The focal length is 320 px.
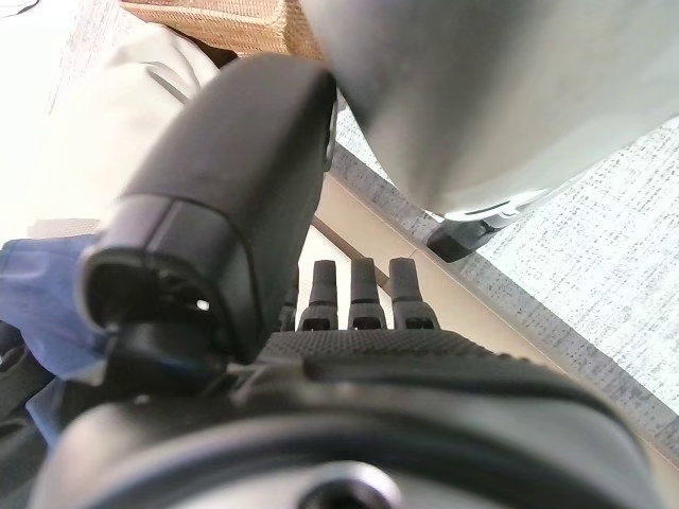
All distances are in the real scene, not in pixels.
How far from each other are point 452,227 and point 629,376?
34.1cm

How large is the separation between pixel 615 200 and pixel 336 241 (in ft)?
1.377

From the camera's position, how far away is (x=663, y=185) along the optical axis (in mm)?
454

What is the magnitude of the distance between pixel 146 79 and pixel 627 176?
0.730 m

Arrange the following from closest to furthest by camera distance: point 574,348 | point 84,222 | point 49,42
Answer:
point 84,222, point 574,348, point 49,42

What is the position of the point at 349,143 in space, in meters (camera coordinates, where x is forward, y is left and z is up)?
(0.683, -0.075, 0.231)

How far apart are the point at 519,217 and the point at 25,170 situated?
0.709 meters

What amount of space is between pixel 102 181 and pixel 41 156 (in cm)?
10.3

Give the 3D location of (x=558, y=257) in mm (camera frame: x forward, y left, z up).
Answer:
(507, -383, -8)

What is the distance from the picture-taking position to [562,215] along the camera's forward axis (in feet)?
1.647

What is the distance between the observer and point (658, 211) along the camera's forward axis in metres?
0.459

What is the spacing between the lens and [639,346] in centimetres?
47.6

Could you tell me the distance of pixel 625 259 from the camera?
0.477 meters

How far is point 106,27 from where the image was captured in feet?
3.342

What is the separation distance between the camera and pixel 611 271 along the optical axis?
48.4cm

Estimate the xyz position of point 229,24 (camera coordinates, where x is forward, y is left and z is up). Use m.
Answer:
(0.526, 0.137, 0.370)

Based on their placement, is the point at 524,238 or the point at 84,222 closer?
the point at 84,222

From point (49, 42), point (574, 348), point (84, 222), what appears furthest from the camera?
point (49, 42)

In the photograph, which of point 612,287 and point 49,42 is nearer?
point 612,287

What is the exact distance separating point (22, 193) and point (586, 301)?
80.6 cm

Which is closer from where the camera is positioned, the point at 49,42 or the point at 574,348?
the point at 574,348

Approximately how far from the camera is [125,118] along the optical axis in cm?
44.6

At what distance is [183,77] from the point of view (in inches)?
20.80
